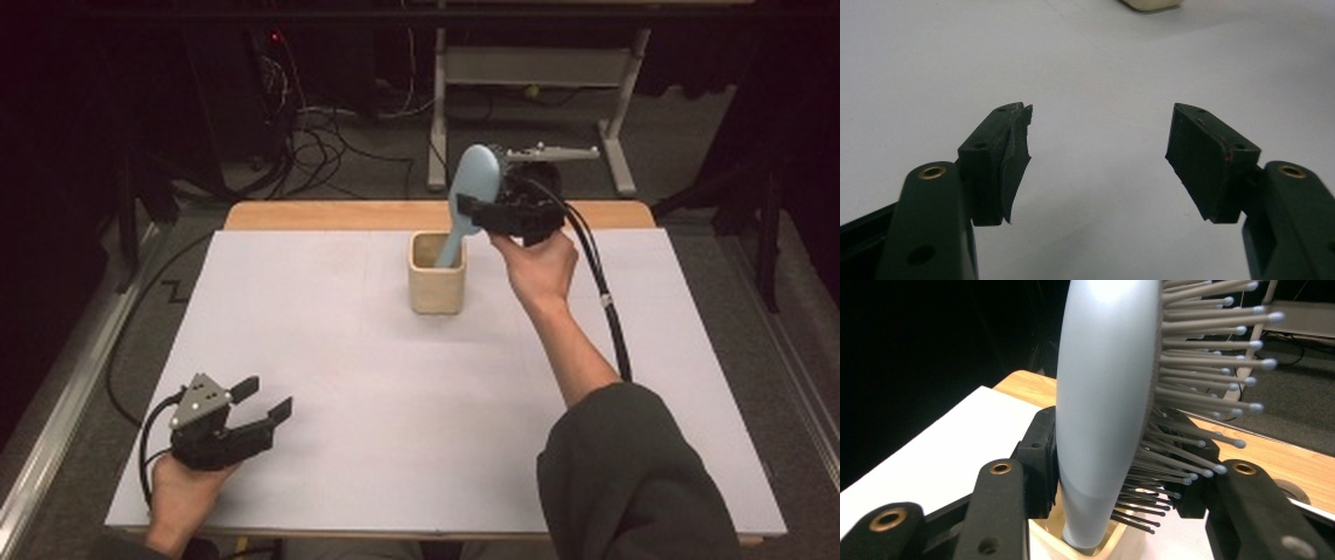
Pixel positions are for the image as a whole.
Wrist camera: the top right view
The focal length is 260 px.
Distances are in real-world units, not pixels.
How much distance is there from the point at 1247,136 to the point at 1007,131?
175 millimetres

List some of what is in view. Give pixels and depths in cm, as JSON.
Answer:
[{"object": "bare sheet", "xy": [1095, 85], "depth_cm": 21.1}]

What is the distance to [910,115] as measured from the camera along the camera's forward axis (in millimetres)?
173

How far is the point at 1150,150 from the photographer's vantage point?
0.173 m

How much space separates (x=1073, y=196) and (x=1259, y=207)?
0.094m

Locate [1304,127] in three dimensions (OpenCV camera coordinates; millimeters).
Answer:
(166, -9, 202)

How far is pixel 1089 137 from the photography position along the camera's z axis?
0.176m

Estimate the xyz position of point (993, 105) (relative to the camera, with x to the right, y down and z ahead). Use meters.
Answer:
(-0.067, -0.024, 0.186)

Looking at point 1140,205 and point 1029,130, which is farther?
point 1029,130

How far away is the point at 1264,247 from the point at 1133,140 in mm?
116

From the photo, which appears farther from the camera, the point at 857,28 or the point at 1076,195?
the point at 857,28

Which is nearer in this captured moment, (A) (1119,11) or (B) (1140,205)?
(B) (1140,205)

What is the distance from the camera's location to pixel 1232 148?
7.5 centimetres

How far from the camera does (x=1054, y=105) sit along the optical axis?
0.629 ft

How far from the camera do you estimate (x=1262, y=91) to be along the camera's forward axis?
22.7 cm

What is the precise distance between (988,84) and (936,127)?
0.052 meters

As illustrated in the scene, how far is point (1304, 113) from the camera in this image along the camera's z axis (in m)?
0.213

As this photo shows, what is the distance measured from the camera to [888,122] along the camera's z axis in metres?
0.168
